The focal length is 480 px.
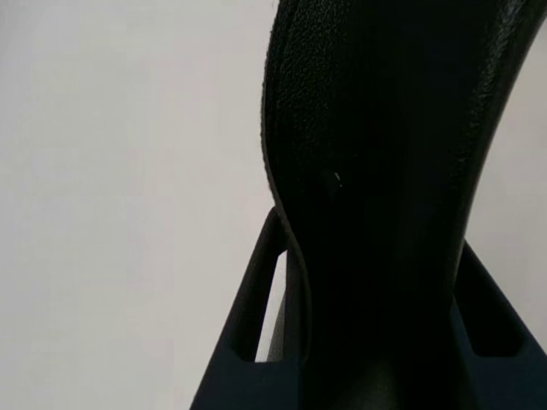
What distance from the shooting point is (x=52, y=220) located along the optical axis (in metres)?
0.271

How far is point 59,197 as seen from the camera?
27.3cm

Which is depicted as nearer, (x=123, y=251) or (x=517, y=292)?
(x=517, y=292)

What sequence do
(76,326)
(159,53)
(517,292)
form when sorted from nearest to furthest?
1. (517,292)
2. (76,326)
3. (159,53)

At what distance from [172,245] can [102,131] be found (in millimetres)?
75

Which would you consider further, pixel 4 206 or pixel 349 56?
pixel 4 206

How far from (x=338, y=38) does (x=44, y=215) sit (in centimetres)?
24.4

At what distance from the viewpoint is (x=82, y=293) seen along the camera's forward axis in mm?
262

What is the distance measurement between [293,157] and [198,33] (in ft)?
0.741

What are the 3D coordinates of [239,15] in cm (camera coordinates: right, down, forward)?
(-1.8, -10.6, 27.8)

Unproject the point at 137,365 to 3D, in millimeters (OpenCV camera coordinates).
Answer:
(-70, 84, 253)

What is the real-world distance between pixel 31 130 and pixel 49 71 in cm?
3.5

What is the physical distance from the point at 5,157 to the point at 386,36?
10.50 inches

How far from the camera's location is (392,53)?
0.222 feet

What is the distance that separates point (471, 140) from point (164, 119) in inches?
8.89

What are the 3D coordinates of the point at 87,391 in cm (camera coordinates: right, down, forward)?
(-9.6, 9.7, 25.3)

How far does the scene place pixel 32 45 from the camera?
28.9 centimetres

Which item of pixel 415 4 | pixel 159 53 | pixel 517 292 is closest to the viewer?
pixel 415 4

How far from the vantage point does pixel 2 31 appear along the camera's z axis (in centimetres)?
29.3

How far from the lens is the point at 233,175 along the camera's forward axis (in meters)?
0.264

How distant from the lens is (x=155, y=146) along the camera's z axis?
0.890 feet

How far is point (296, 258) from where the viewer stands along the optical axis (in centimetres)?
8.3
